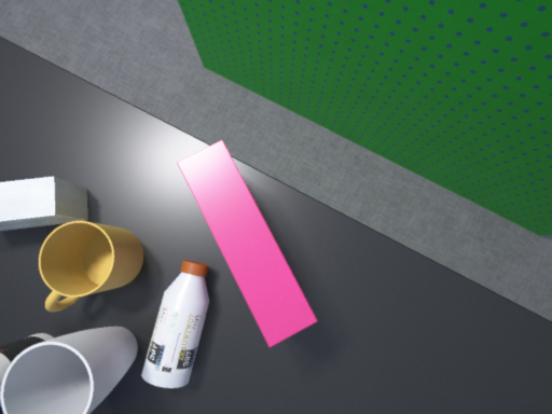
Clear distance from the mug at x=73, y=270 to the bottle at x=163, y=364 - 0.047 m
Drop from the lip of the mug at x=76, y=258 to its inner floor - 0.075 m
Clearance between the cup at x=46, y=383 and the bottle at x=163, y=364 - 0.016 m
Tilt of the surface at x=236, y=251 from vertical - 90°
